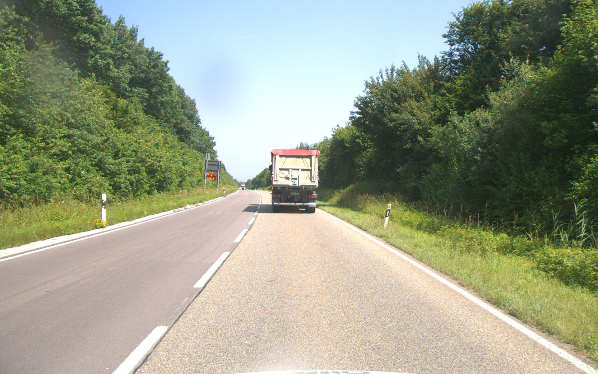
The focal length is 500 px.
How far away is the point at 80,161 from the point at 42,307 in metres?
21.6

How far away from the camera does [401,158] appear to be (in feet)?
108

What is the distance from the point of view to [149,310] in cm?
607

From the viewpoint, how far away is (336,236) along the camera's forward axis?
50.4 feet

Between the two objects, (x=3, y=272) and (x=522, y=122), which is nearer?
(x=3, y=272)

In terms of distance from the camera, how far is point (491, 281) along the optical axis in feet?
25.2

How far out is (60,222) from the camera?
1670 centimetres

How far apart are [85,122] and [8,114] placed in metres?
5.97

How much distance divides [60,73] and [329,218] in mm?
17598

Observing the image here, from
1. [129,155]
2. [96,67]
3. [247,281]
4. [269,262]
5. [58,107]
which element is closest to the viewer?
[247,281]

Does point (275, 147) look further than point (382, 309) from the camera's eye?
Yes

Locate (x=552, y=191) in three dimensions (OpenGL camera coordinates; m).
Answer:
(7.57, -0.21, -15.36)

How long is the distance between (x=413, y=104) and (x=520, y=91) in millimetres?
13556

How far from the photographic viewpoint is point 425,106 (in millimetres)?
31061

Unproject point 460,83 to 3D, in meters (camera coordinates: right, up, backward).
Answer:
(9.46, 5.75, -30.36)

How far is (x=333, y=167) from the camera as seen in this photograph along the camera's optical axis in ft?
198

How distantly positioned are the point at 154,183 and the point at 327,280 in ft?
107

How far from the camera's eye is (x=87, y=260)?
32.1 feet

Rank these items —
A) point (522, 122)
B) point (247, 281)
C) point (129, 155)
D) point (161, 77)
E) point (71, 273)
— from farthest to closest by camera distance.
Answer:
point (161, 77), point (129, 155), point (522, 122), point (71, 273), point (247, 281)

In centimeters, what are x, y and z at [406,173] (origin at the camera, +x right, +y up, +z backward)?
(612, 57, -2994)

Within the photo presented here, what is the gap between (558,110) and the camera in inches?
675

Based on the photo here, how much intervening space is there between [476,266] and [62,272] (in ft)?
24.0

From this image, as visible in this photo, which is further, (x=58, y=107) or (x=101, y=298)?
(x=58, y=107)
